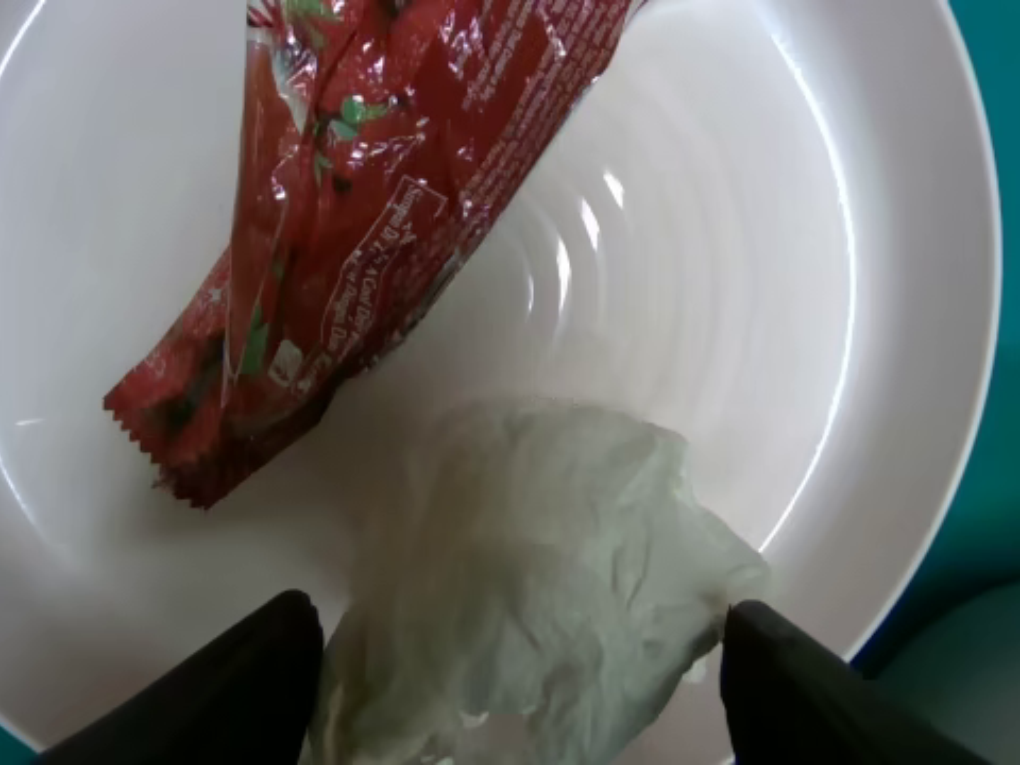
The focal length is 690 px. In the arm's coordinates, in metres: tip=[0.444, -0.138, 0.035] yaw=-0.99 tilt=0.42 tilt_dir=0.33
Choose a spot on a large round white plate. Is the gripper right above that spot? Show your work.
Large round white plate: at (727, 279)
Going straight down, the gripper lands at: (518, 629)
Error right in the image ≈ 0.041 m
Error up in the image ≈ 0.052 m
Image right, in the arm's axes = (cos(yaw), sin(yaw)) = (cos(-0.99), sin(-0.99)) = (0.549, -0.836)
Image up, in the arm's axes = (-sin(yaw), cos(yaw)) = (0.836, 0.549)
Move = error right × image right + error up × image up = 0.041 × (0.549, -0.836) + 0.052 × (0.836, 0.549) = (0.066, -0.006) m
New position = tip + move = (0.444, -0.138) + (0.066, -0.006) = (0.510, -0.144) m
Distance to move = √(0.066² + (-0.006)²) = 0.066 m
Lined up (within 0.02 m)? 0.066 ≥ 0.02, so no
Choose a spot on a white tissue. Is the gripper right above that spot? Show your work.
White tissue: at (557, 574)
Going straight down, the gripper lands at: (518, 629)
Error right in the image ≈ 0.004 m
Error up in the image ≈ 0.011 m
Image right, in the arm's axes = (cos(yaw), sin(yaw)) = (cos(-0.99), sin(-0.99)) = (0.549, -0.836)
Image up, in the arm's axes = (-sin(yaw), cos(yaw)) = (0.836, 0.549)
Move = error right × image right + error up × image up = 0.004 × (0.549, -0.836) + 0.011 × (0.836, 0.549) = (0.011, 0.003) m
New position = tip + move = (0.444, -0.138) + (0.011, 0.003) = (0.455, -0.135) m
Distance to move = √(0.011² + 0.003²) = 0.011 m
Lined up (within 0.02 m)? 0.011 < 0.02, so yes
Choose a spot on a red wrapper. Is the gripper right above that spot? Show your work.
Red wrapper: at (411, 94)
Going straight down, the gripper lands at: (518, 629)
Error right in the image ≈ -0.015 m
Error up in the image ≈ 0.073 m
Image right, in the arm's axes = (cos(yaw), sin(yaw)) = (cos(-0.99), sin(-0.99)) = (0.549, -0.836)
Image up, in the arm's axes = (-sin(yaw), cos(yaw)) = (0.836, 0.549)
Move = error right × image right + error up × image up = -0.015 × (0.549, -0.836) + 0.073 × (0.836, 0.549) = (0.053, 0.053) m
New position = tip + move = (0.444, -0.138) + (0.053, 0.053) = (0.497, -0.085) m
Distance to move = √(0.053² + 0.053²) = 0.075 m
Lined up (within 0.02 m)? 0.075 ≥ 0.02, so no
